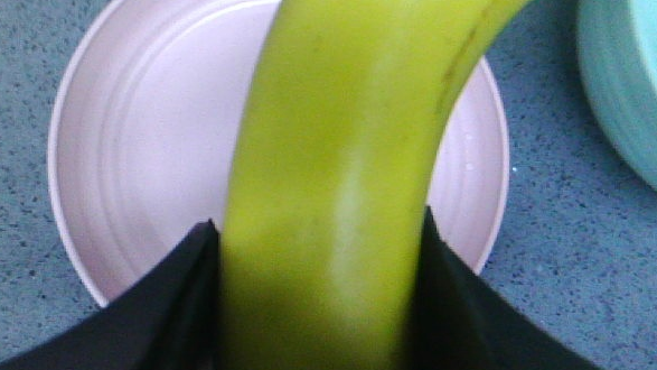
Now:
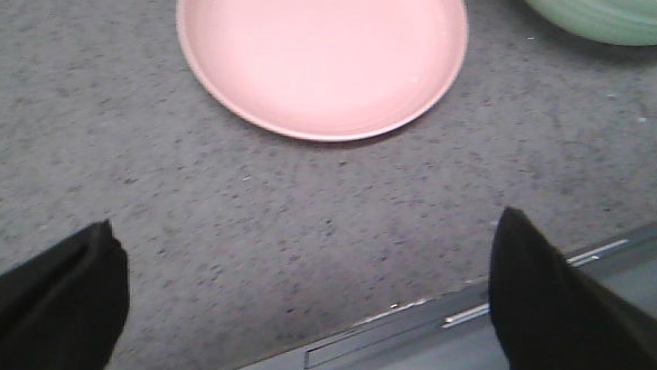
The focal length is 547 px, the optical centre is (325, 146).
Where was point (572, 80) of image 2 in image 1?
[642, 242]
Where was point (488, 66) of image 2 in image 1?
[527, 214]
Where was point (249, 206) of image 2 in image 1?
out of view
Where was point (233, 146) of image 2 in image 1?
hidden
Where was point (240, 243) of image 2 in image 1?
out of view
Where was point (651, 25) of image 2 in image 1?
out of view
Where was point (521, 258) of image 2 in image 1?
on the gripper
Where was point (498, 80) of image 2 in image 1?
[539, 238]
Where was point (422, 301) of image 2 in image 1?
out of view
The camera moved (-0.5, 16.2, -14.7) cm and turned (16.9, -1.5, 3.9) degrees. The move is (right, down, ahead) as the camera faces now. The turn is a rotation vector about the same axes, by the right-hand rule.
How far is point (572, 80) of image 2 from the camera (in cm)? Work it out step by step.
In image 1: (642, 242)
Lens distortion: small
With the camera's turn undone = (642, 242) rotated by (-16.9, 1.5, -3.9) degrees = (706, 400)
Parallax in y = 400 - 80 = 320 px
Pixels from centre = 400 - 146 = 254 px
Depth = (focal length × move down - pixels from centre × move ahead) / parallax = (547 × 16.2 - 254 × (-14.7)) / 320 = (8861.4 - (-3733.8)) / 320 = 12595.2 / 320 = 39.4 cm
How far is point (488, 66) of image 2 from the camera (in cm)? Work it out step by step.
In image 1: (527, 214)
Lens distortion: small
With the camera's turn undone = (527, 214) rotated by (-16.9, 1.5, -3.9) degrees = (571, 375)
Parallax in y = 375 - 66 = 309 px
Pixels from centre = 375 - 146 = 229 px
Depth = (focal length × move down - pixels from centre × move ahead) / parallax = (547 × 16.2 - 229 × (-14.7)) / 309 = (8861.4 - (-3366.3)) / 309 = 12227.7 / 309 = 39.6 cm
